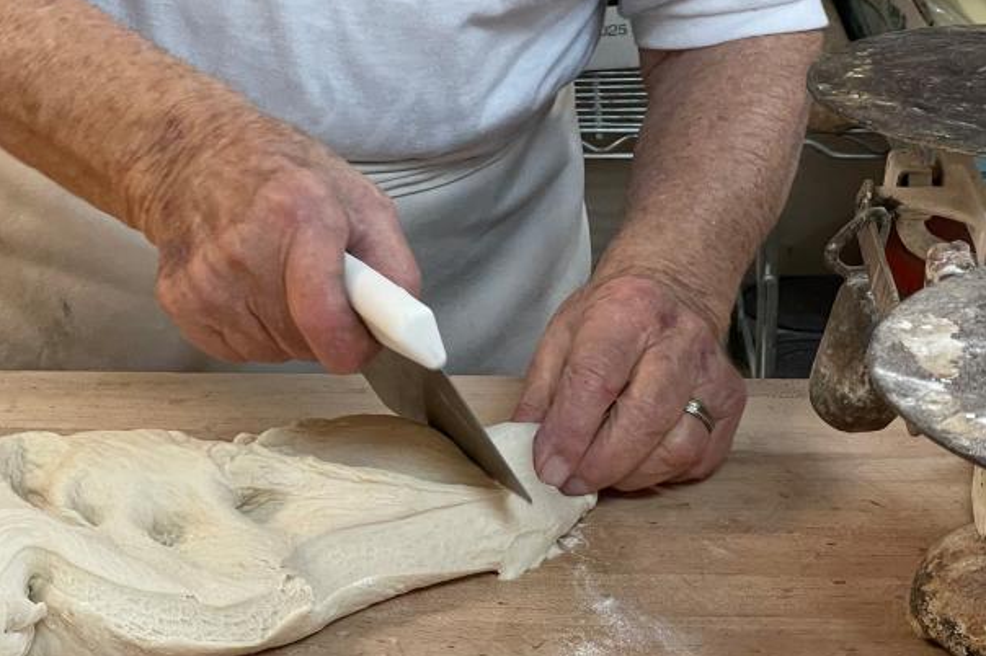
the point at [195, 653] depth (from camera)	42.2 in
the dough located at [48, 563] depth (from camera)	42.5 in
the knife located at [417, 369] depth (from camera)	43.0 in
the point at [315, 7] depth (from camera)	47.9 in
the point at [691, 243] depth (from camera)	47.9 in
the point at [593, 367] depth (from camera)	45.6 in
